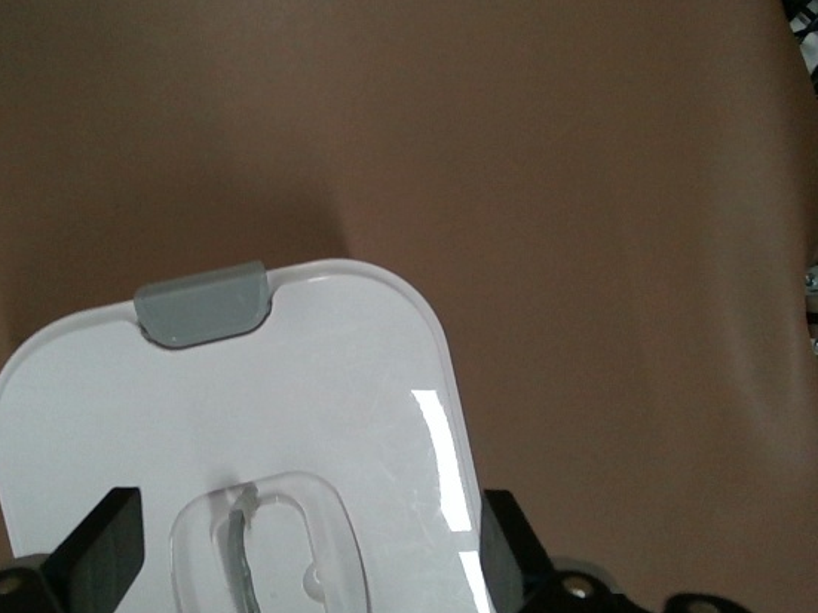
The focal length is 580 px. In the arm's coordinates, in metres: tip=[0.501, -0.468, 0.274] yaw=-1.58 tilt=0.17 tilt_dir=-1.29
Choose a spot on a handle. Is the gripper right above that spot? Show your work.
Handle: at (248, 582)
Spot straight below the gripper: (285, 417)
Gap right in the image ≈ -0.021 m
Gap up in the image ≈ -0.084 m
Image right, in the arm's axes = (cos(yaw), sin(yaw)) = (cos(-1.58), sin(-1.58)) = (-0.009, -1.000)
Image up, in the arm's axes = (-sin(yaw), cos(yaw)) = (1.000, -0.009)
Move = gap right · image right + gap up · image up = -0.021 · (-0.009, -1.000) + (-0.084) · (1.000, -0.009) = (-0.084, 0.022) m
New position = tip + move = (0.501, -0.468) + (-0.084, 0.022) = (0.417, -0.446) m
Distance to move = √((-0.084)² + 0.022²) = 0.087 m
Lined up (within 0.02 m)? 0.087 ≥ 0.02, so no
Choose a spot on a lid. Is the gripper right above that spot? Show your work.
Lid: at (313, 370)
Spot straight below the gripper: (285, 417)
Gap right in the image ≈ 0.015 m
Gap up in the image ≈ 0.023 m
Image right, in the arm's axes = (cos(yaw), sin(yaw)) = (cos(-1.58), sin(-1.58)) = (-0.009, -1.000)
Image up, in the arm's axes = (-sin(yaw), cos(yaw)) = (1.000, -0.009)
Move = gap right · image right + gap up · image up = 0.015 · (-0.009, -1.000) + 0.023 · (1.000, -0.009) = (0.023, -0.015) m
New position = tip + move = (0.501, -0.468) + (0.023, -0.015) = (0.524, -0.483) m
Distance to move = √(0.023² + (-0.015)²) = 0.027 m
Lined up (within 0.02 m)? 0.027 ≥ 0.02, so no
